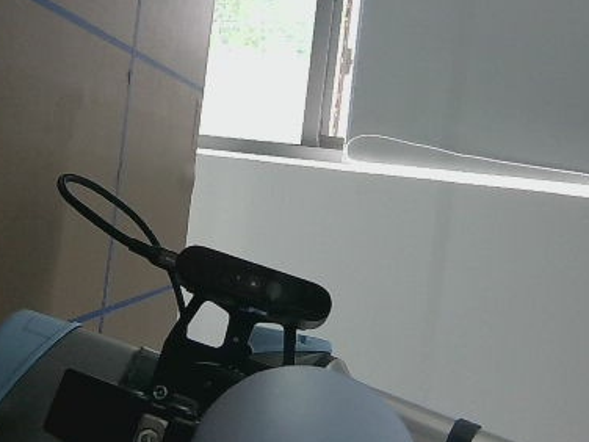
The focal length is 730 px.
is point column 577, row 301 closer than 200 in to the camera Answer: Yes
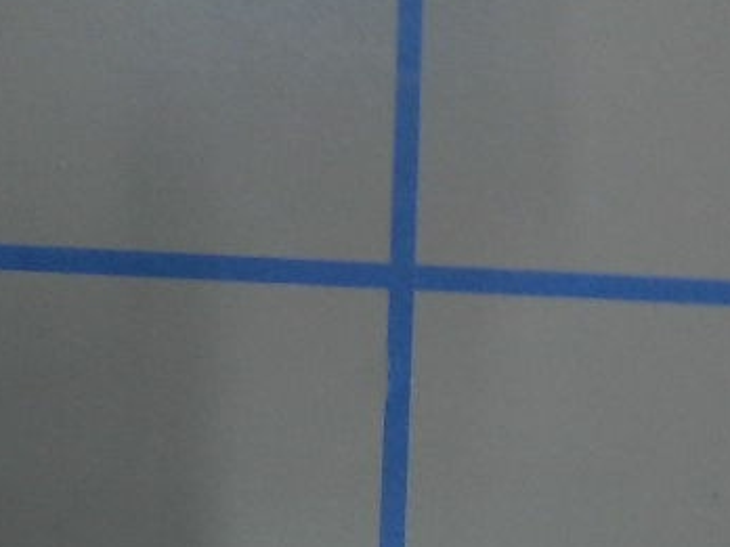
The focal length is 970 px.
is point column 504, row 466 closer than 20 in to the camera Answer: Yes
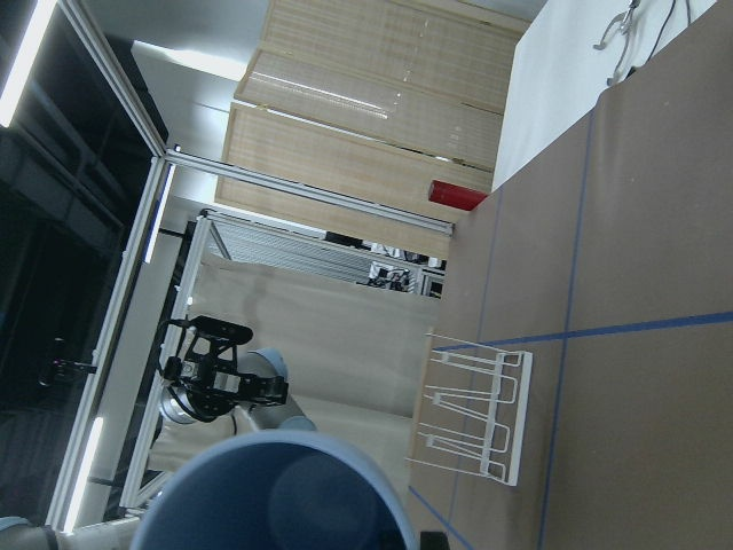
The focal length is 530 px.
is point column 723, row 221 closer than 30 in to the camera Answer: Yes
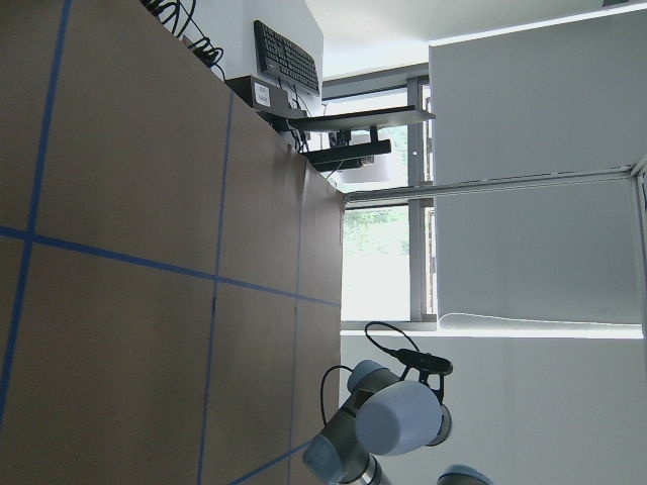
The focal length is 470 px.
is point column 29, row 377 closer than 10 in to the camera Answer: No
